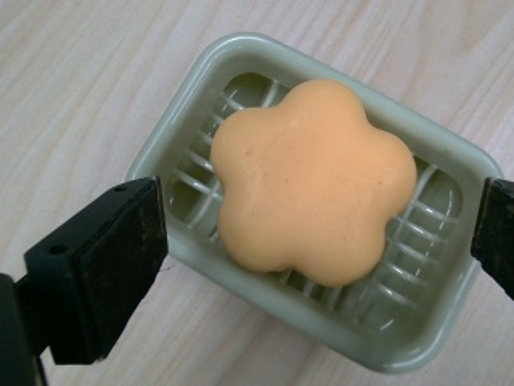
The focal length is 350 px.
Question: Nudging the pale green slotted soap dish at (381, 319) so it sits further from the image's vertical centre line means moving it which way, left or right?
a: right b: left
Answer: a

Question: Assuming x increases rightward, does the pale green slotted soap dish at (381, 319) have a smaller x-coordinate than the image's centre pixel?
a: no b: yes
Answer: a

